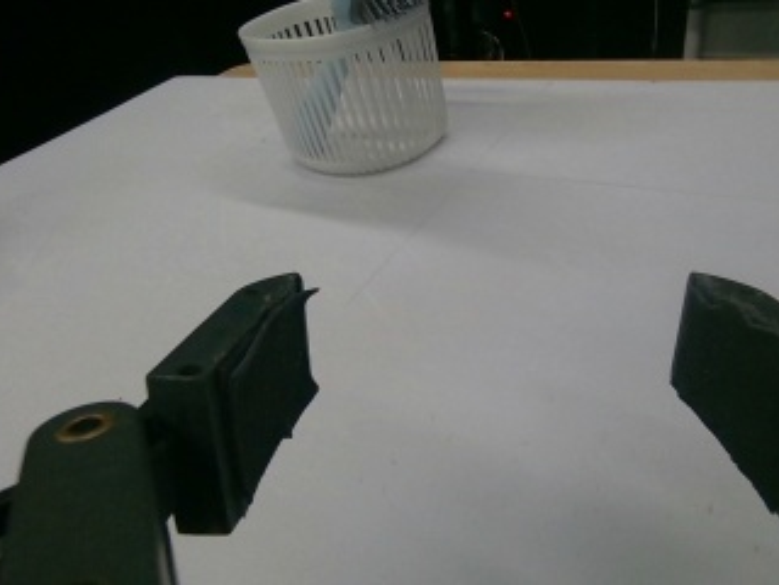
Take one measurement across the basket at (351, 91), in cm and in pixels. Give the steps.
True size ≈ 11.4 cm
Opposite edges: (270, 98), (440, 69)
Apparent size = √((440 − 270)² + (98 − 69)²) = 172 px
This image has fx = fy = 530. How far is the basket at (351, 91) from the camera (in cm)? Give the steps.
Depth = focal length × true size ÷ apparent size = 530 × 11.4 ÷ 172 = 35.1 cm
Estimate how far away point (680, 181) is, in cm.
28.8
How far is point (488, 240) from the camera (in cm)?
28.0
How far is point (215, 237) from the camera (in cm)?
33.8
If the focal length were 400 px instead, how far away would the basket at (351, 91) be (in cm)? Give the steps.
Depth = focal length × true size ÷ apparent size = 400 × 11.4 ÷ 172 = 26.5 cm
